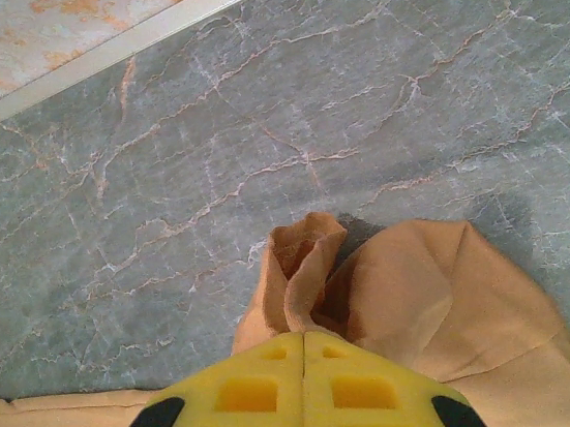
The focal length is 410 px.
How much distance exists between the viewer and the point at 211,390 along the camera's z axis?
68 millimetres

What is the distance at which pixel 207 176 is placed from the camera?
0.26 meters

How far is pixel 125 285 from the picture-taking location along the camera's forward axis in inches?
11.36

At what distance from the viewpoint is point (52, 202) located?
327 mm

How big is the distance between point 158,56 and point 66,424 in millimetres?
279

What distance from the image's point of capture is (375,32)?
208 millimetres

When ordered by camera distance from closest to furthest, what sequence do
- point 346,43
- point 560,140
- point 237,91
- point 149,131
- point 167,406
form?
point 167,406 < point 560,140 < point 346,43 < point 237,91 < point 149,131

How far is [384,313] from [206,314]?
124 mm

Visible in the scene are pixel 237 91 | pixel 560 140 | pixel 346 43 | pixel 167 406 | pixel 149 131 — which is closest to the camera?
pixel 167 406

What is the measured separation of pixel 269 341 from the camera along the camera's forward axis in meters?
0.09

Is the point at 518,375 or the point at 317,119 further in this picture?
the point at 317,119

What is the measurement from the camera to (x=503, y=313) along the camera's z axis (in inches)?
6.85

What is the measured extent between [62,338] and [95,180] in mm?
124

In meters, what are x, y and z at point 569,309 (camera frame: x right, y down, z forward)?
(0.123, 0.042, 0.168)

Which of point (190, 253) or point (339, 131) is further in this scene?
point (190, 253)

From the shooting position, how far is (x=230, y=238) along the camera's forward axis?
24.9 centimetres

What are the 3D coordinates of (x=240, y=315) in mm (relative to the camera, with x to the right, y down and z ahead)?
(-26, 61, 245)

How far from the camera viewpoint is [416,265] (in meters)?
0.19

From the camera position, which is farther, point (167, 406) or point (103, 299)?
point (103, 299)

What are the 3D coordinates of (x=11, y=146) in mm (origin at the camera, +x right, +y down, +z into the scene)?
(-233, -58, 353)

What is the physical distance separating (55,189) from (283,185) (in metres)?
0.20

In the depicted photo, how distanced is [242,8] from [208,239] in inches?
5.70
